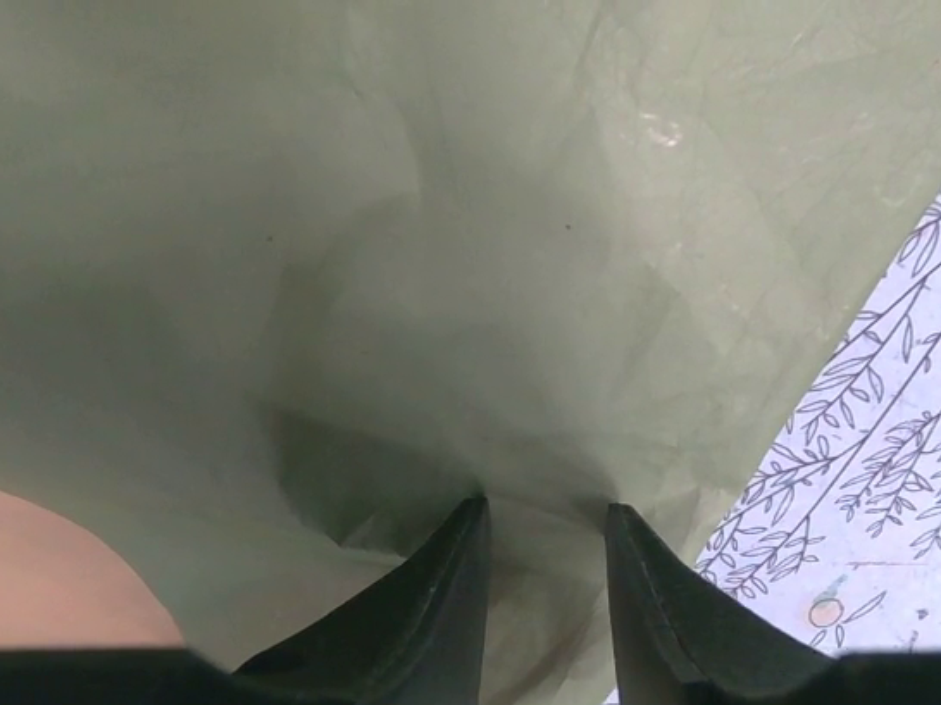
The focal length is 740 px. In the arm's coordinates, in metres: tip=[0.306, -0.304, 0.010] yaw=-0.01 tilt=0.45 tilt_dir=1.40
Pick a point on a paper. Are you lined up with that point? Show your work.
Paper: pixel (302, 266)
Where the gripper would land: (551, 514)
Offset right in the picture: about -0.042 m
Offset up in the picture: about 0.052 m
Picture right, in the arm's axes = (cos(yaw), sin(yaw)) = (cos(-0.01), sin(-0.01)) = (1.000, -0.010)
Picture up, in the arm's axes = (-sin(yaw), cos(yaw)) = (0.010, 1.000)
Move = offset right * picture right + offset up * picture up = -0.042 * (1.000, -0.010) + 0.052 * (0.010, 1.000) = (-0.041, 0.052) m
Goal = tip + move = (0.306, -0.304) + (-0.041, 0.052) = (0.265, -0.252) m
Distance to move = sqrt((-0.041)^2 + 0.052^2) = 0.066 m
Lined up (within 0.02 m)? 0.066 >= 0.02, so no
